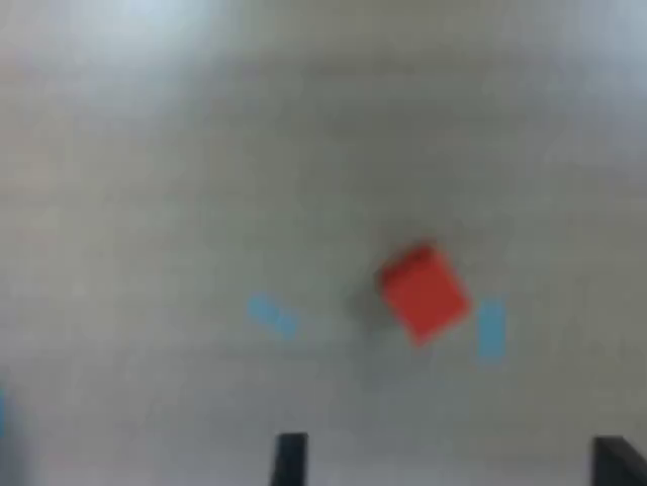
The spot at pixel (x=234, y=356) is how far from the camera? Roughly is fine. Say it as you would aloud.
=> two hundred sixty-seven millimetres
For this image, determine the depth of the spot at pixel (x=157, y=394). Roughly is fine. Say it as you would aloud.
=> two hundred seventy millimetres
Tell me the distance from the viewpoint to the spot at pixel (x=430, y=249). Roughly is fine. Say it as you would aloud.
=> two hundred fifty-two millimetres
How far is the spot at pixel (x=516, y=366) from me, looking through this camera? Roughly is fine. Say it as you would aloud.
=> two hundred sixty-eight millimetres
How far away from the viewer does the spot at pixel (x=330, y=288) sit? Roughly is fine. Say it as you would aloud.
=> two hundred sixty-one millimetres
